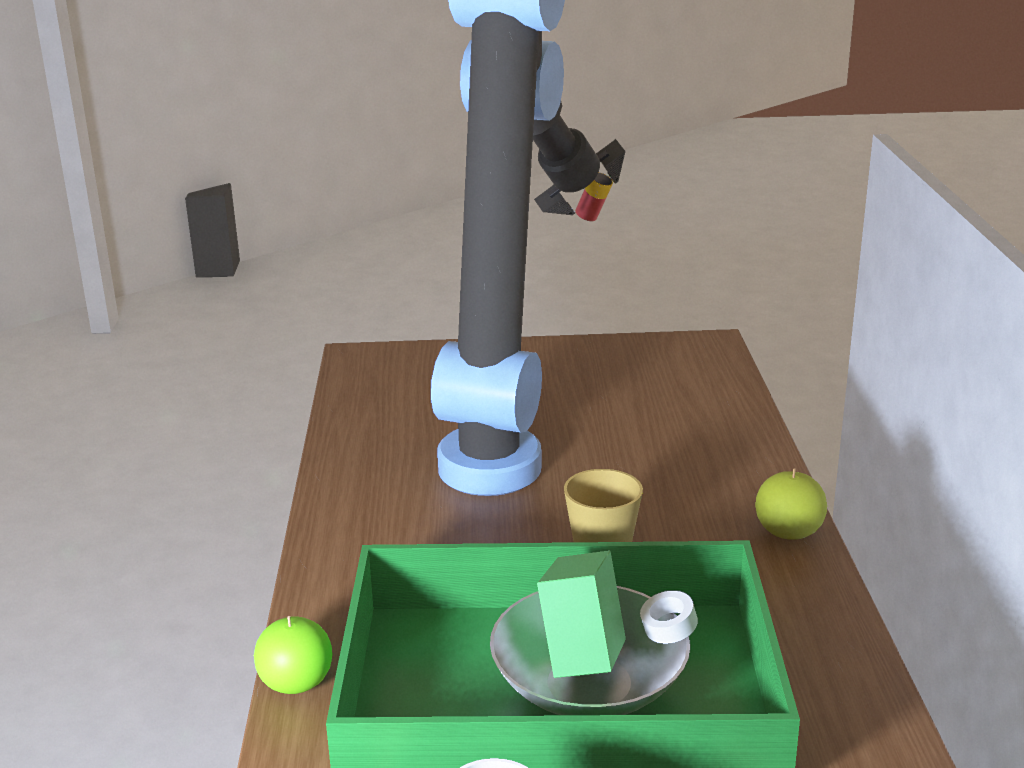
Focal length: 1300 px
How far from the camera would you say the point at x=422, y=688 is? Answer: 1.19 m.
Distance between the cup @ x=603, y=495 and the box @ x=582, y=614 please Answer: 0.28 m.
Please tell me the depth of the battery @ x=594, y=198 as seen from the camera. Answer: 1.79 m.
Please report the distance between the lens and the box @ x=582, y=614. Answer: 1.13 m.
Now find how far the battery @ x=594, y=198 is from the point at x=114, y=702. Answer: 1.17 m.
Please estimate how far the point at x=663, y=446 lies from the point at x=333, y=621. Answer: 0.50 m.
